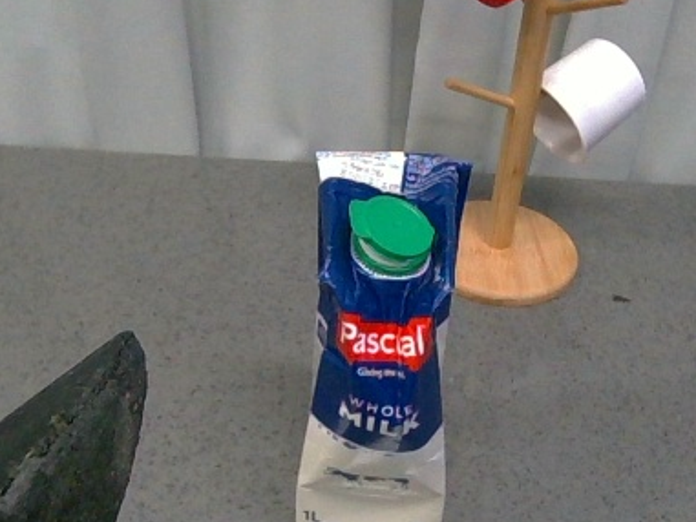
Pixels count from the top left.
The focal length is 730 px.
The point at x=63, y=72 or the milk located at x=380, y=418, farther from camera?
The point at x=63, y=72

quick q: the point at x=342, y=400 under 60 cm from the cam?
Yes

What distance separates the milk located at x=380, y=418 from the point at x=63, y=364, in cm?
28.2 cm

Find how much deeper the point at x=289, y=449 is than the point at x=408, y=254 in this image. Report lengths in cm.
16.2 cm

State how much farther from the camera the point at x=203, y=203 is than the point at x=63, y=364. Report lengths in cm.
16.1 cm

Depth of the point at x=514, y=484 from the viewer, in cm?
42.0 cm

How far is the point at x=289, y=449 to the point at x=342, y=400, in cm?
15.6 cm

